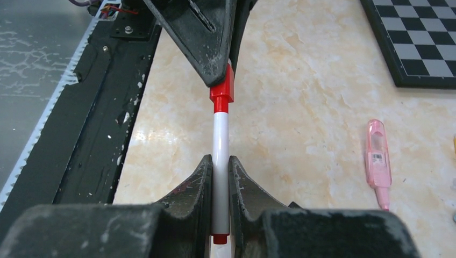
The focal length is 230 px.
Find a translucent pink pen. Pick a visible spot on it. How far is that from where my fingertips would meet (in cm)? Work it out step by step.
Where the fingertips would meet: at (221, 162), depth: about 14.9 cm
Translucent pink pen: at (377, 156), depth: about 29.2 cm
Ahead = object depth - fingertip depth = 29.2 - 14.9 = 14.3 cm
Right of the fingertips: about 19.4 cm
Down from the fingertips: about 1.2 cm
Total distance = sqrt(ahead^2 + right^2 + down^2) = sqrt(14.3^2 + 19.4^2 + 1.2^2) = 24.1 cm
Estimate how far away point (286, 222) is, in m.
0.03
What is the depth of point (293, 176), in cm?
29.4
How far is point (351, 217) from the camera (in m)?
0.03
